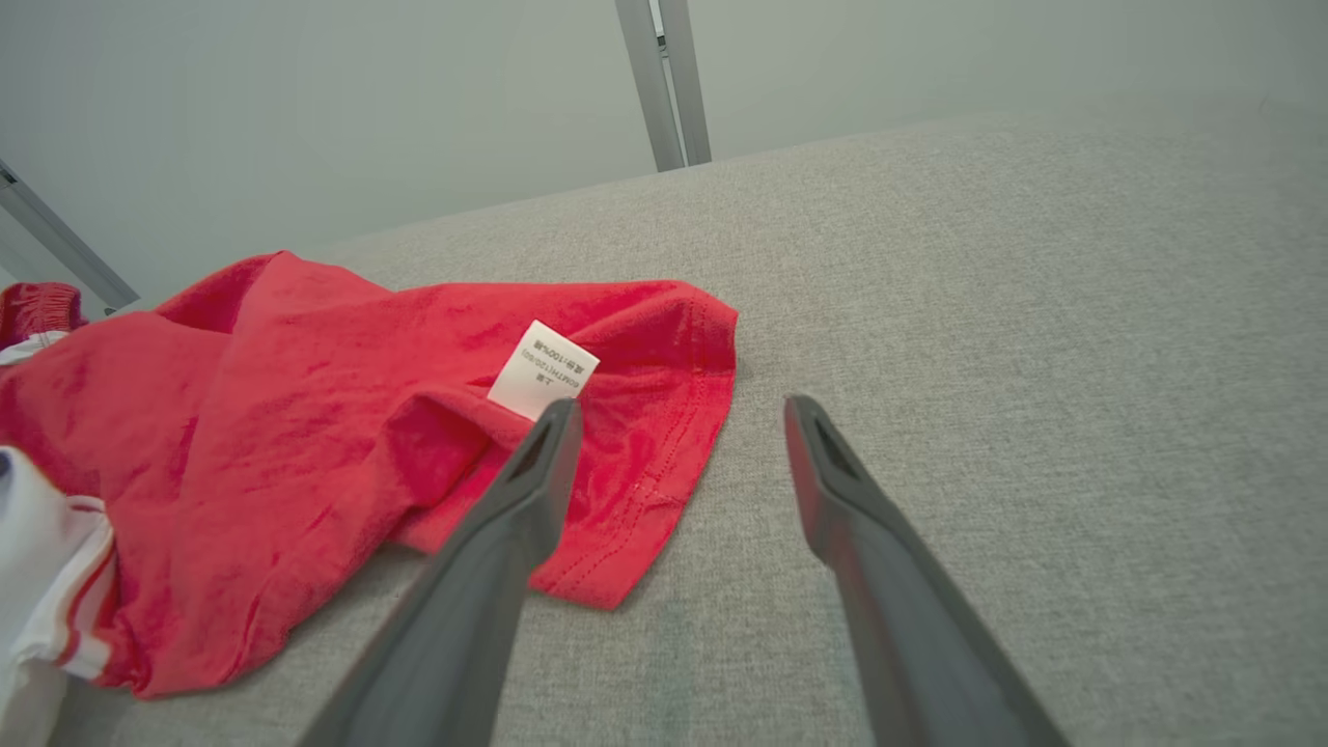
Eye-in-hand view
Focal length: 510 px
[request] How broad is the white care label (centimetres)?
[reply] About 2.4 cm.
